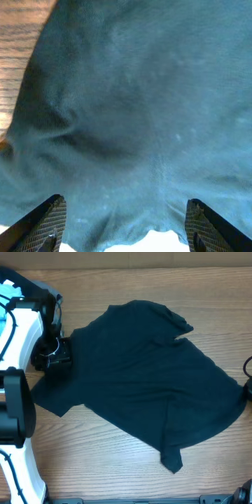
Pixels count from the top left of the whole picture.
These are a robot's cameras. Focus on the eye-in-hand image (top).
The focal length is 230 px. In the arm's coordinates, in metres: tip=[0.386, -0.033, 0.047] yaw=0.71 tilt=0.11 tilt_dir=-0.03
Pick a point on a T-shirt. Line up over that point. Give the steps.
T-shirt: at (196, 105)
Where the gripper would land: (118, 133)
Gap right in the image ≈ 0.047 m
Gap up in the image ≈ 0.019 m
Image right, in the arm's axes = (cos(yaw), sin(yaw)) = (cos(0.71), sin(0.71)) = (0.758, 0.652)
Image up, in the arm's axes = (-sin(yaw), cos(yaw)) = (-0.652, 0.758)
Move = gap right × image right + gap up × image up = 0.047 × (0.758, 0.652) + 0.019 × (-0.652, 0.758) = (0.023, 0.045) m
Goal = tip + move = (0.386, -0.033) + (0.023, 0.045) = (0.409, 0.012) m
Distance to move = √(0.023² + 0.045²) = 0.051 m
Lined up already (within 0.02 m)? 0.051 ≥ 0.02, so no
